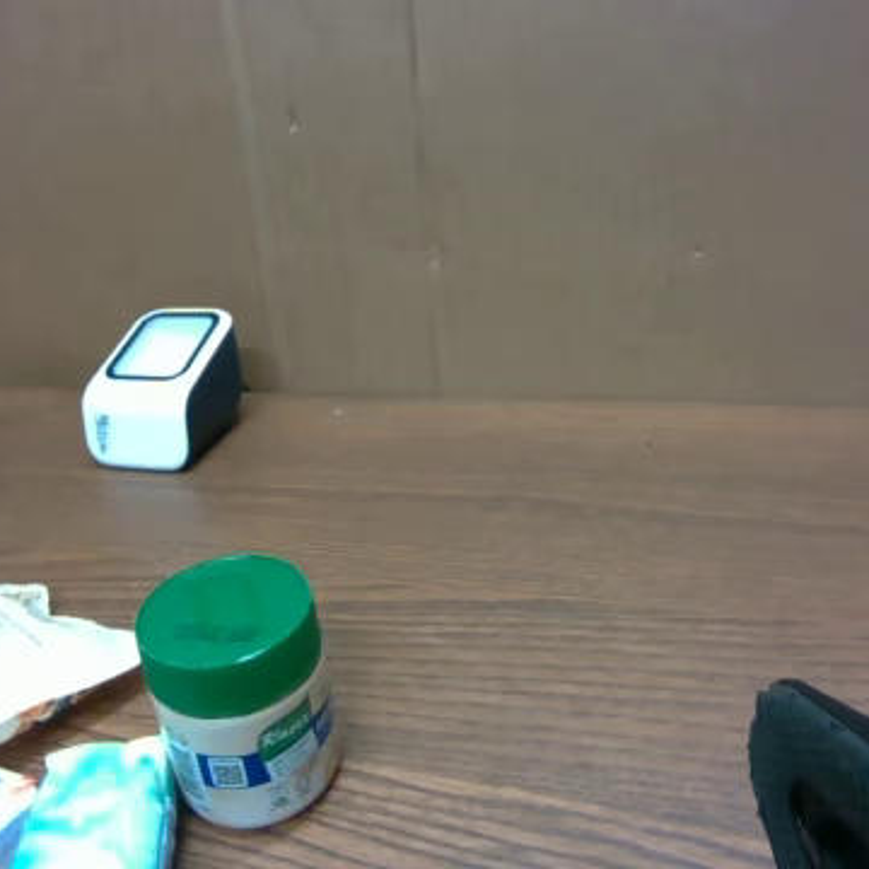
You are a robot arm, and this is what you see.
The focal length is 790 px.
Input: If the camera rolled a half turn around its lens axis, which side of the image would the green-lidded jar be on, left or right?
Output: Right.
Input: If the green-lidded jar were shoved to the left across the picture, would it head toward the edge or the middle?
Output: The edge.
